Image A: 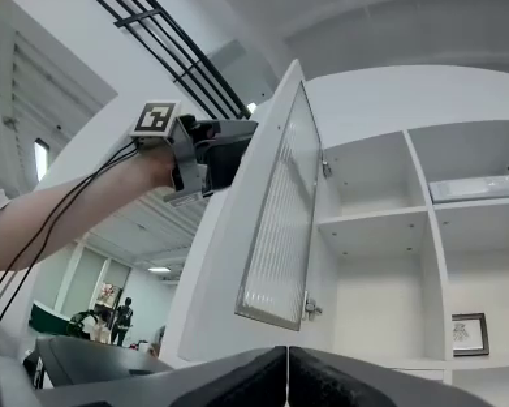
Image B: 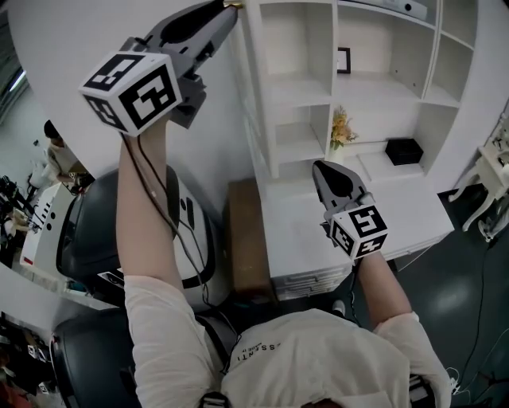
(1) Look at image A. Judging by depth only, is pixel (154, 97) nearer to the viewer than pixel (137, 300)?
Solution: yep
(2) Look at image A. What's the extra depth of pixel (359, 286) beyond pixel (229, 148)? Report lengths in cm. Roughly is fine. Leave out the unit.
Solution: 18
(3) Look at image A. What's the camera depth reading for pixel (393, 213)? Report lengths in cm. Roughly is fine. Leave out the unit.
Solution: 36
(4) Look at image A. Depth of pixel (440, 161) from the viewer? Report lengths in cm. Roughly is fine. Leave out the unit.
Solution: 50
